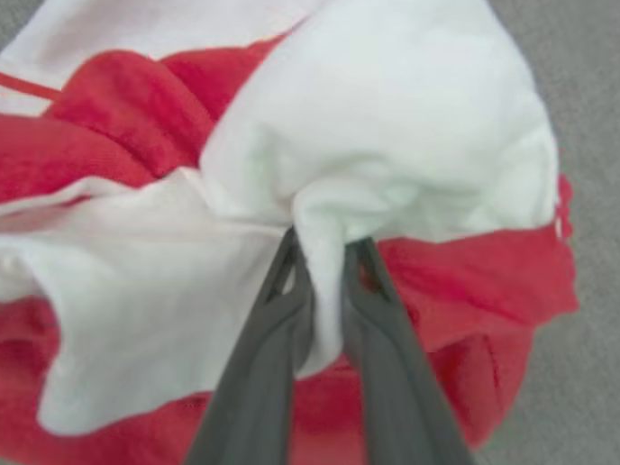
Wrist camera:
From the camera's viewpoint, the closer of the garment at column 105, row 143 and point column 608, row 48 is the garment at column 105, row 143.
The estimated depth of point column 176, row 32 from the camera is 138 millimeters.
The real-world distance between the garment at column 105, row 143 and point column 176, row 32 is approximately 50 millimeters.
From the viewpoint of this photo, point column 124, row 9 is 130 millimeters away.
